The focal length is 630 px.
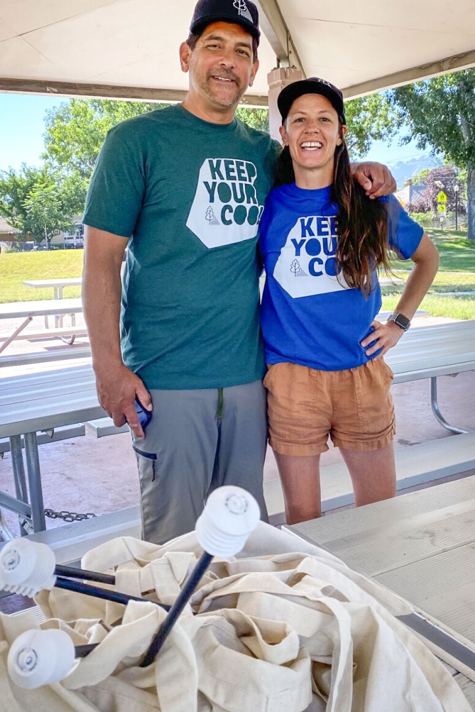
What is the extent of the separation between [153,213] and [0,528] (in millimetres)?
2015

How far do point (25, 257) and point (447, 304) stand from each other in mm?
9665

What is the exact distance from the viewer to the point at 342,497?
9.33 feet

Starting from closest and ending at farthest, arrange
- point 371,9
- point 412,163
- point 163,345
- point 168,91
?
point 163,345
point 371,9
point 168,91
point 412,163

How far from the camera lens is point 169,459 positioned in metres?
1.76

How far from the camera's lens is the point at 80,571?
0.73m

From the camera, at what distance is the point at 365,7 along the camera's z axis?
4.02 m

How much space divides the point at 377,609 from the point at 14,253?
14618 mm

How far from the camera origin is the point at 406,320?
78.5 inches

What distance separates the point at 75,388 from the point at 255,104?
3.66m

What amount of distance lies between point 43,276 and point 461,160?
10462 millimetres

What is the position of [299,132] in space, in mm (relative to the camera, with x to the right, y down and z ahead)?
(172, -625, 1742)

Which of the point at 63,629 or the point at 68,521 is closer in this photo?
the point at 63,629

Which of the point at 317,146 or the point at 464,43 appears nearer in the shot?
the point at 317,146

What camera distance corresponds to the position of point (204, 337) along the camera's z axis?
1.72 m

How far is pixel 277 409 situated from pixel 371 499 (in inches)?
15.0

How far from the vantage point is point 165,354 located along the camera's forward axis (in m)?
1.73

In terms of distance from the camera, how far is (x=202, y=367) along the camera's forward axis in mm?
1727

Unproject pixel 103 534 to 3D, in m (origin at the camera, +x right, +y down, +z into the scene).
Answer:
(-0.54, 0.72, 2.53)

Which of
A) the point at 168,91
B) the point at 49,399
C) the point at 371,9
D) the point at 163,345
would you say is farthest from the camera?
the point at 168,91

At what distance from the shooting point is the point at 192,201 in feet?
5.49

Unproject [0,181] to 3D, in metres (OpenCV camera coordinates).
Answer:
(-5.48, -4.04, 14.28)
